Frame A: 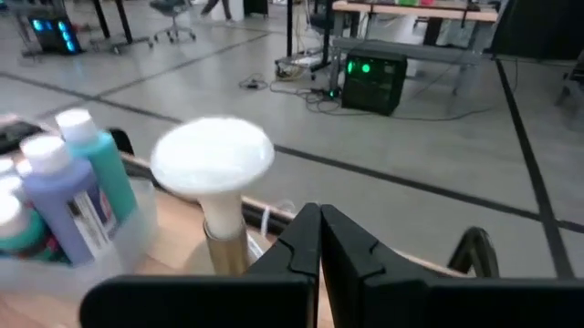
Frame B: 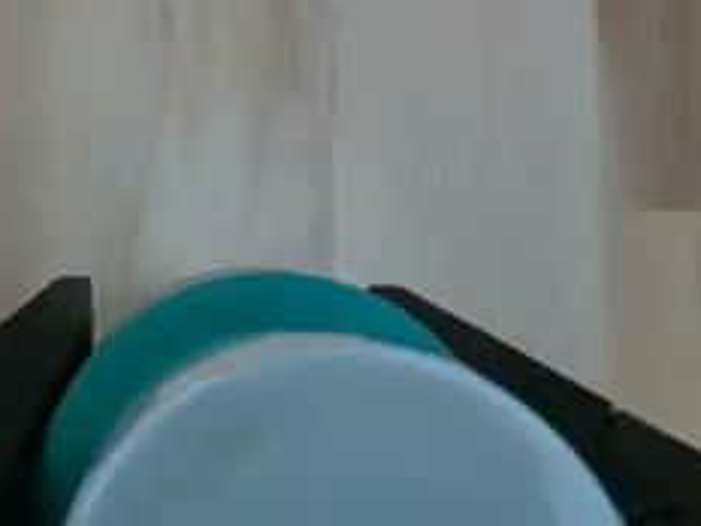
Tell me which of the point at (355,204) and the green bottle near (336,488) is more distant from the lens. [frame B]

The point at (355,204) is deeper.

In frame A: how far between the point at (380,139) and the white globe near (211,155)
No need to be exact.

It comes to 2.2m.

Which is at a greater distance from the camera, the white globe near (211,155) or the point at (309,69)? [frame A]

The point at (309,69) is further.

